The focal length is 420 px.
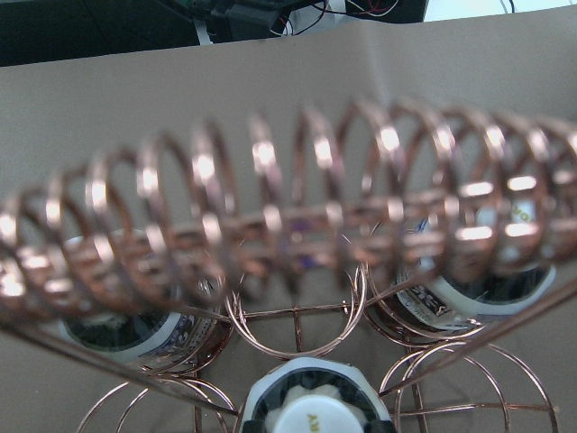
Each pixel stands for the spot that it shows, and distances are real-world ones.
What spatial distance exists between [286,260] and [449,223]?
1.94 inches

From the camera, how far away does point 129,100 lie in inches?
17.42

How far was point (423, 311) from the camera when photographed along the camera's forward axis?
9.08 inches

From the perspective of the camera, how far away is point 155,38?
1.618 feet

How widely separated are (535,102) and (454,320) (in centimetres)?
32.8

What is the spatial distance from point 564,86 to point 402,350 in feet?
1.08

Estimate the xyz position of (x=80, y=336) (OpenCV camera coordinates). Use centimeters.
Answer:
(-8.7, 4.9, 17.5)

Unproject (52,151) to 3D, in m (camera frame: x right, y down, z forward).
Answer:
(-0.238, -0.068, 0.421)

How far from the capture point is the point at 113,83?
0.45 metres

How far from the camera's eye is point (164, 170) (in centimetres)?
41.0

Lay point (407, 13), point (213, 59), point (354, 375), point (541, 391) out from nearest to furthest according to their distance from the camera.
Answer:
point (354, 375) < point (541, 391) < point (213, 59) < point (407, 13)

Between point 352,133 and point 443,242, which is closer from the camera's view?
point 443,242

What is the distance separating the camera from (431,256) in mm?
131

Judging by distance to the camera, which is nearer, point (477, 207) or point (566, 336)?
point (477, 207)

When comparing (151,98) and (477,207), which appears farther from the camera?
(151,98)

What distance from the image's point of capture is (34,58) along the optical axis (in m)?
0.49

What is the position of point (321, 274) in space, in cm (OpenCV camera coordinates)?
(2.8, 4.9, 36.8)

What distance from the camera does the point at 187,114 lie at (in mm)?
435

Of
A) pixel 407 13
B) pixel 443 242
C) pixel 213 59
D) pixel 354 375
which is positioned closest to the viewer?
pixel 443 242

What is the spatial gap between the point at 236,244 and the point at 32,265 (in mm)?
60

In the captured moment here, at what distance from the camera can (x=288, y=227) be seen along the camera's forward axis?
13.0 cm

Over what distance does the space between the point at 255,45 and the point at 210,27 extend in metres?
0.10

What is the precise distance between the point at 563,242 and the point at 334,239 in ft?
0.22
